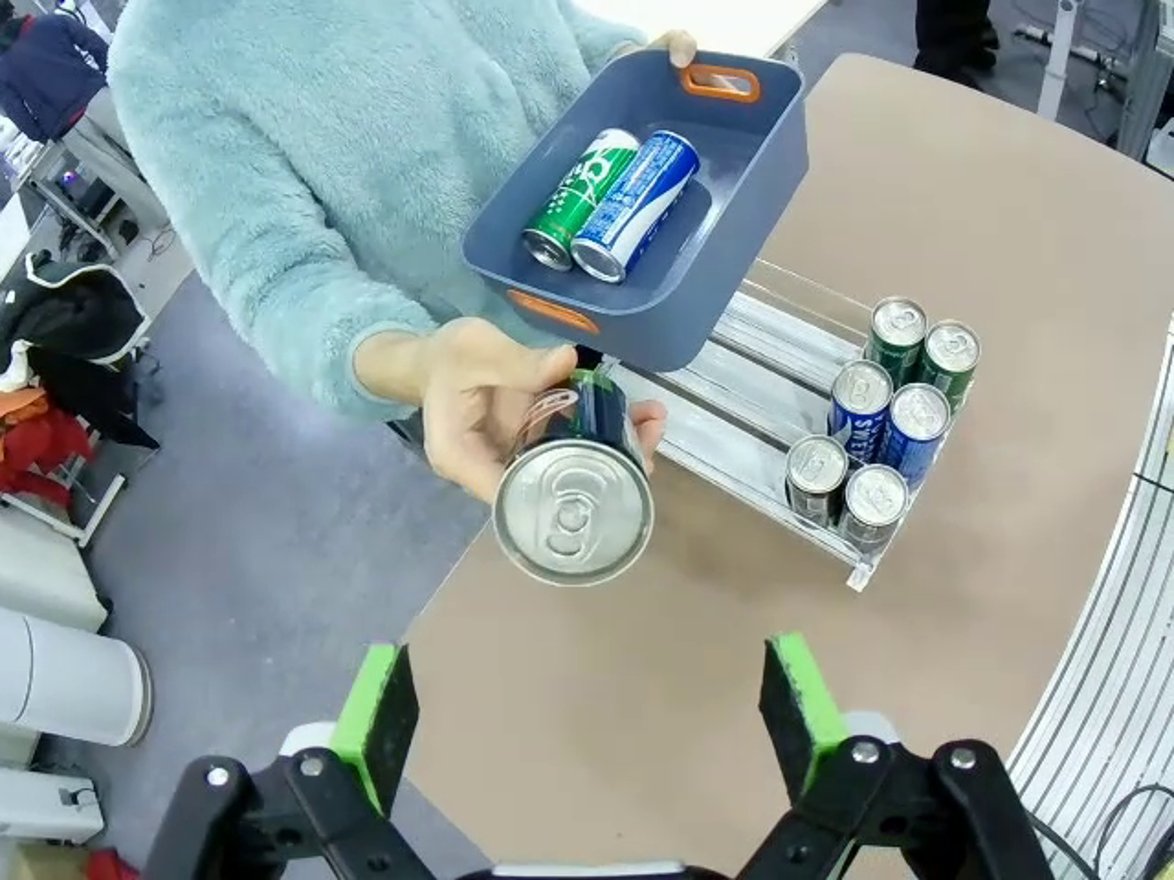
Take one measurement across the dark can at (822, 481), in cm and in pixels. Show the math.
Physical size ≈ 4.7 cm
Edges: (786, 474), (842, 485)
Size in pixels = √((842 - 786)² + (485 - 474)²) = 57 px
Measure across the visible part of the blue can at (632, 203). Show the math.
Physical size ≈ 4.7 cm
Edges: (612, 188), (659, 223)
Size in pixels = √((659 - 612)² + (223 - 188)²) = 59 px
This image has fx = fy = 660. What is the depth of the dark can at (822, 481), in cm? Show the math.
Depth = focal length · physical size / size in pixels = 660 · 4.7 / 57 = 54.4 cm
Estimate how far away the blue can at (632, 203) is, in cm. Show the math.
Depth = focal length · physical size / size in pixels = 660 · 4.7 / 59 = 52.6 cm
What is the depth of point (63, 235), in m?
3.501
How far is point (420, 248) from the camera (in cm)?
58.8
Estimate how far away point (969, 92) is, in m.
0.779
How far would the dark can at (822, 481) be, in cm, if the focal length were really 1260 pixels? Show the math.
Depth = focal length · physical size / size in pixels = 1260 · 4.7 / 57 = 103.9 cm
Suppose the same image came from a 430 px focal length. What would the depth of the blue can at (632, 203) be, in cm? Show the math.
Depth = focal length · physical size / size in pixels = 430 · 4.7 / 59 = 34.3 cm
